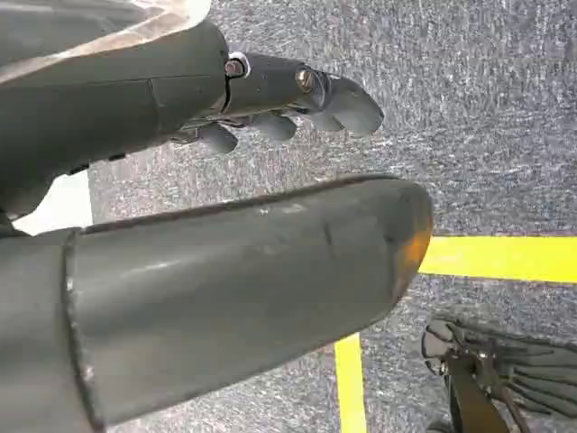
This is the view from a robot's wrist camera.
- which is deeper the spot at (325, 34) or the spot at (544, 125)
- The spot at (325, 34) lies farther out.
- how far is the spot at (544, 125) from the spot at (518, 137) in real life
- Close to 29 mm.
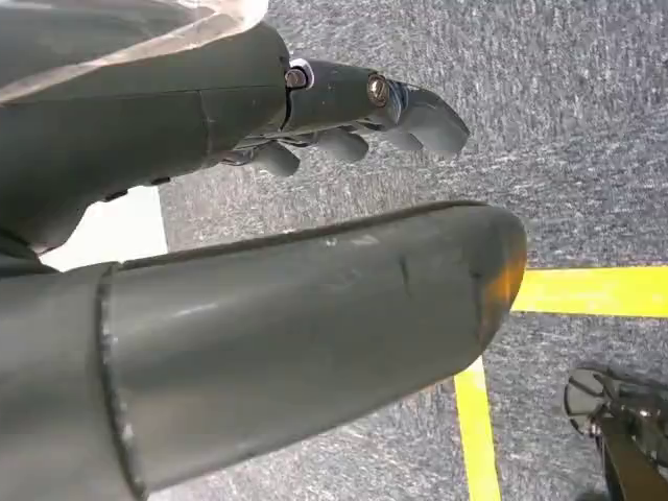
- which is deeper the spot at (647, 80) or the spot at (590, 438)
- The spot at (590, 438) lies farther out.
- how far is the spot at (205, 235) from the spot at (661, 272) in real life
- Close to 957 mm.
